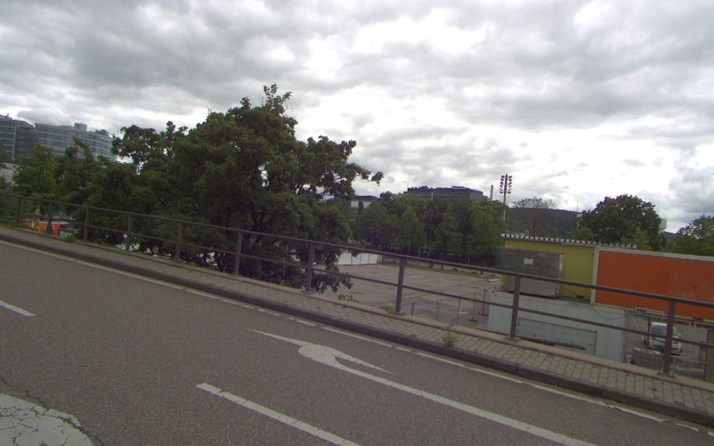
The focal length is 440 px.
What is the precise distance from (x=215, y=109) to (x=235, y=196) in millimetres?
4978

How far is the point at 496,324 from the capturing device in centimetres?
2166

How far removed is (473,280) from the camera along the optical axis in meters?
67.7

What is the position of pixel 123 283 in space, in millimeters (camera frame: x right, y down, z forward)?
(-4498, 1140, 8574)

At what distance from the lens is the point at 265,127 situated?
12.9 meters

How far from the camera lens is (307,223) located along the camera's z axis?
37.0ft

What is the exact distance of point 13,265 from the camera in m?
9.05

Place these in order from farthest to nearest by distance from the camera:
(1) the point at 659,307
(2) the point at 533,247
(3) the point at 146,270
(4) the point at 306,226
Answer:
(2) the point at 533,247 > (1) the point at 659,307 > (4) the point at 306,226 > (3) the point at 146,270

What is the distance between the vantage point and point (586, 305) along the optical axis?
19.6 meters

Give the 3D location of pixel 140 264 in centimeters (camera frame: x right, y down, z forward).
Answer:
(-512, 96, 1051)

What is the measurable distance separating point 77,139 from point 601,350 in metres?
22.4

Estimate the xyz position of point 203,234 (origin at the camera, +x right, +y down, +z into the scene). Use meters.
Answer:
(-4.25, 0.32, 12.26)

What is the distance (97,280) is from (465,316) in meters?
28.0

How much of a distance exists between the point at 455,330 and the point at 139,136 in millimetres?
19873

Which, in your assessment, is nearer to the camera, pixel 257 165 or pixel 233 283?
pixel 233 283

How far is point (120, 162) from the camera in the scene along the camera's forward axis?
13.7m

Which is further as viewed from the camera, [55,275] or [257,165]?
[257,165]

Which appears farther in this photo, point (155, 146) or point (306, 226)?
point (155, 146)

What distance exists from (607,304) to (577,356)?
267 centimetres

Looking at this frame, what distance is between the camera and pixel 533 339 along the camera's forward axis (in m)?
19.5

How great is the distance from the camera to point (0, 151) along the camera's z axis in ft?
190

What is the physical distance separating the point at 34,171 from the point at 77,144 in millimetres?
57997

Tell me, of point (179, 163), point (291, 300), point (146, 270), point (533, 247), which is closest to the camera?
point (291, 300)
